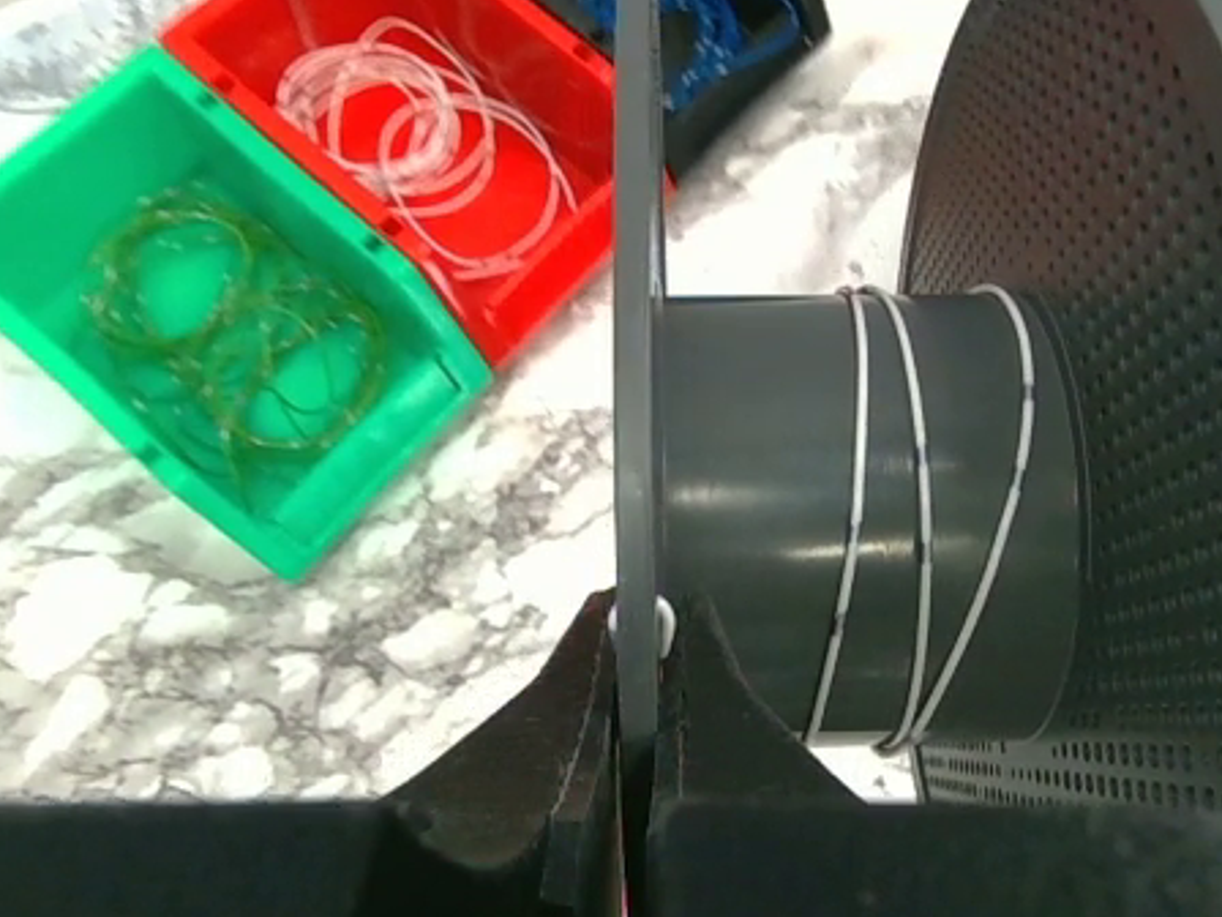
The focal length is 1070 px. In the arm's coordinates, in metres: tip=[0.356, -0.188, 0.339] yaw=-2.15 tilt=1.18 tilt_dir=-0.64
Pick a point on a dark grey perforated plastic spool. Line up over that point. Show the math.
Dark grey perforated plastic spool: at (1108, 176)
Spot straight below the gripper: (576, 747)
Error right in the image ≈ 0.060 m
Error up in the image ≈ 0.058 m
Image right, in the arm's axes = (cos(yaw), sin(yaw)) = (cos(-2.15), sin(-2.15)) = (-0.547, -0.837)
Image up, in the arm's axes = (-sin(yaw), cos(yaw)) = (0.837, -0.547)
Move = error right × image right + error up × image up = 0.060 × (-0.547, -0.837) + 0.058 × (0.837, -0.547) = (0.016, -0.082) m
Goal = tip + move = (0.356, -0.188) + (0.016, -0.082) = (0.372, -0.270) m
Length of the move = √(0.016² + (-0.082)²) = 0.084 m
Lined up before the move (within 0.02 m)? 0.084 ≥ 0.02, so no
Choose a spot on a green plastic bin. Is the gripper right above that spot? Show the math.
Green plastic bin: at (17, 238)
Spot straight below the gripper: (576, 747)
Error right in the image ≈ -0.226 m
Error up in the image ≈ 0.189 m
Image right, in the arm's axes = (cos(yaw), sin(yaw)) = (cos(-2.15), sin(-2.15)) = (-0.547, -0.837)
Image up, in the arm's axes = (-sin(yaw), cos(yaw)) = (0.837, -0.547)
Move = error right × image right + error up × image up = -0.226 × (-0.547, -0.837) + 0.189 × (0.837, -0.547) = (0.282, 0.086) m
Goal = tip + move = (0.356, -0.188) + (0.282, 0.086) = (0.638, -0.102) m
Length of the move = √(0.282² + 0.086²) = 0.295 m
Lined up (within 0.02 m)? 0.295 ≥ 0.02, so no
